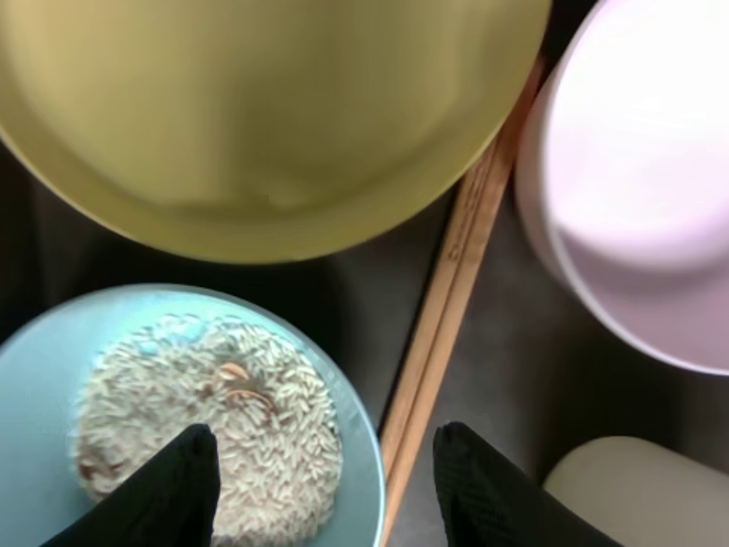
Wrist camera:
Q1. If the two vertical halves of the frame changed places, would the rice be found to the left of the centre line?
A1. No.

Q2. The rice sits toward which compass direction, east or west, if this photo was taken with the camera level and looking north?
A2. West.

